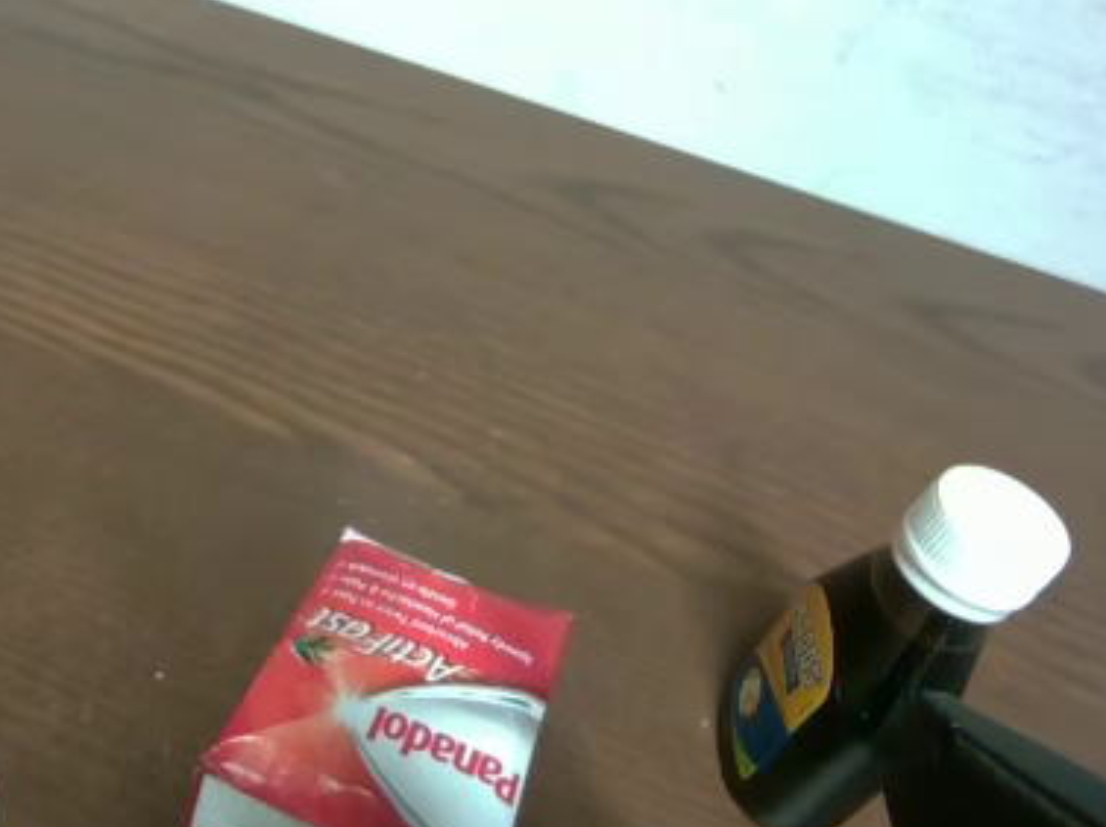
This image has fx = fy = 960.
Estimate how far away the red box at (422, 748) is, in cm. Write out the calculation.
Actual span ≈ 6.8 cm
Endpoints: (254, 684), (525, 788)
Span in the image = √((525 − 254)² + (788 − 684)²) = 290 px
Distance from the camera = focal length × actual span ÷ span in the image = 960 × 6.8 ÷ 290 = 22.5 cm
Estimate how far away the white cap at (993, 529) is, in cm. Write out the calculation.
Actual span ≈ 3.4 cm
Endpoints: (926, 597), (1032, 491)
Span in the image = √((1032 − 926)² + (597 − 491)²) = 150 px
Distance from the camera = focal length × actual span ÷ span in the image = 960 × 3.4 ÷ 150 = 21.8 cm
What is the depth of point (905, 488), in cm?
39.1
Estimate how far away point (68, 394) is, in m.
0.329
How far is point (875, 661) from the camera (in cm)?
22.3
